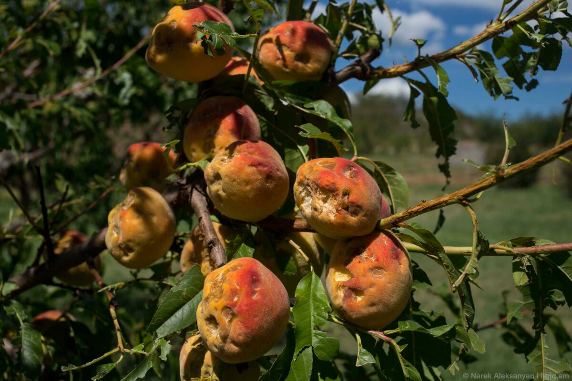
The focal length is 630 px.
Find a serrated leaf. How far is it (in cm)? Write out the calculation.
Location: (312, 318)
Edge pixels: (306, 275), (320, 359)
Size in pixels = sqrt((320 - 306)^2 + (359 - 275)^2) = 85 px
Real size ≈ 5.7 cm
Depth = focal length * real size / size in pixels = 630 * 5.7 / 85 = 42.2 cm
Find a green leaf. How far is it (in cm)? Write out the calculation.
Location: (439, 122)
Edge pixels: (428, 82), (449, 176)
Size in pixels = sqrt((449 - 428)^2 + (176 - 82)^2) = 96 px
Real size ≈ 8.6 cm
Depth = focal length * real size / size in pixels = 630 * 8.6 / 96 = 56.4 cm
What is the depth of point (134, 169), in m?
0.564
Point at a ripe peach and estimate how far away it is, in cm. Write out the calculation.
Location: (242, 311)
Edge pixels: (231, 363), (252, 258)
Size in pixels = sqrt((252 - 231)^2 + (363 - 258)^2) = 107 px
Real size ≈ 6.9 cm
Depth = focal length * real size / size in pixels = 630 * 6.9 / 107 = 40.6 cm
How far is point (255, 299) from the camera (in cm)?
40.6
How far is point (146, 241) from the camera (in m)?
0.479
